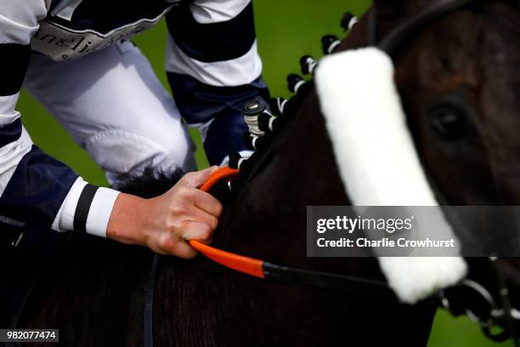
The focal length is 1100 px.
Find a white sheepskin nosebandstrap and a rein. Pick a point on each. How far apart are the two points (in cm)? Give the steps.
White sheepskin nosebandstrap: at (380, 160), depth: about 127.9 cm
Rein: at (278, 269), depth: about 144.3 cm
Offset across the image: about 18.2 cm
Depth offset = 144.3 - 127.9 = 16.4 cm
Total distance = sqrt(offset across the image^2 + depth offset^2) = sqrt(18.2^2 + 16.4^2) = 24.5 cm
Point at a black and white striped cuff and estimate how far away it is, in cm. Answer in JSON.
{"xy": [86, 209], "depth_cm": 166.7}
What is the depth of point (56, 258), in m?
1.79
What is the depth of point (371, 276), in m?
1.36
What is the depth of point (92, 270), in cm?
173.4
